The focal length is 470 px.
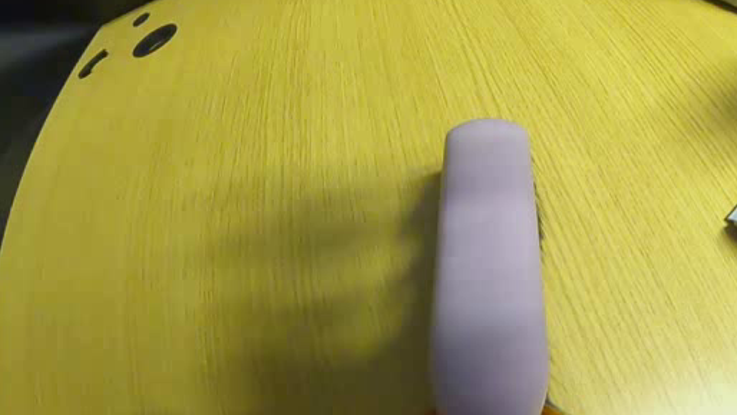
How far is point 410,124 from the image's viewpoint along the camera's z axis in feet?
0.889

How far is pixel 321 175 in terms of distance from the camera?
0.267 metres

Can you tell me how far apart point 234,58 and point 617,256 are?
0.341 m

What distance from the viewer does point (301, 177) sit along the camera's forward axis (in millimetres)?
271

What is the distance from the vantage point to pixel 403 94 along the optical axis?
11.28 inches

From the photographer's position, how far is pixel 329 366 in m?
0.204

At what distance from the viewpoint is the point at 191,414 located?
0.209 meters

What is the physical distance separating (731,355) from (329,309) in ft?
0.638

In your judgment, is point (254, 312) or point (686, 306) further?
point (254, 312)

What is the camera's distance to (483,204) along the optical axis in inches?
5.72

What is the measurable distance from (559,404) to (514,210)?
0.101 metres

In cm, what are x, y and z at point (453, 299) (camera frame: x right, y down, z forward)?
(2.4, 3.0, 12.9)

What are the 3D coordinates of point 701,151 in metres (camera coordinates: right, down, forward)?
(0.184, -0.037, 0.206)

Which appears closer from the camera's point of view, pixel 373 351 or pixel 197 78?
pixel 373 351

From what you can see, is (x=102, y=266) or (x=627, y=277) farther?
(x=102, y=266)

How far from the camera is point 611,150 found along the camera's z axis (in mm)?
223

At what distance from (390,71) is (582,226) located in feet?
0.580

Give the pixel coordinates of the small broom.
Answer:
(486, 259)

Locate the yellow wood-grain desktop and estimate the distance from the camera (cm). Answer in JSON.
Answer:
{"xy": [264, 184], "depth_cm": 27.7}
